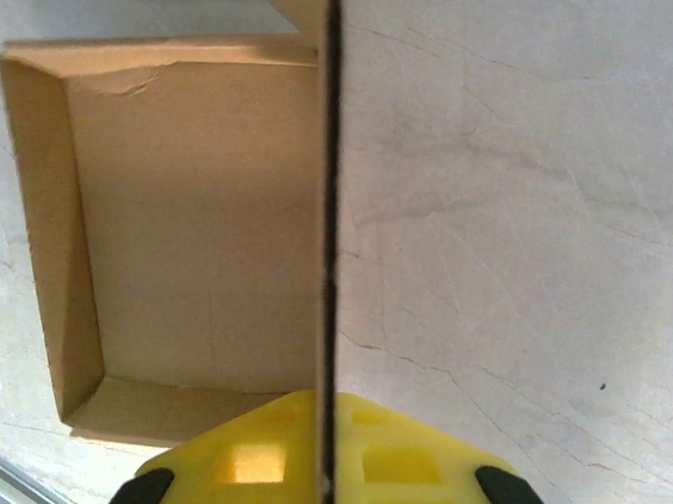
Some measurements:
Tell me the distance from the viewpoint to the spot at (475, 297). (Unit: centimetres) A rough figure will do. About 25 cm.
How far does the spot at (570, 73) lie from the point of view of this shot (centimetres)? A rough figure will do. About 22 cm.
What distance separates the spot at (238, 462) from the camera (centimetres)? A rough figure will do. About 7 cm.
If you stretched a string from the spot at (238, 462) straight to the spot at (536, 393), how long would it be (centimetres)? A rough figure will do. About 23 cm.
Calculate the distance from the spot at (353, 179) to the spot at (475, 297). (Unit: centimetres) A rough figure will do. About 9 cm.
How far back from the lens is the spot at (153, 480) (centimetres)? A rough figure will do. About 6 cm.
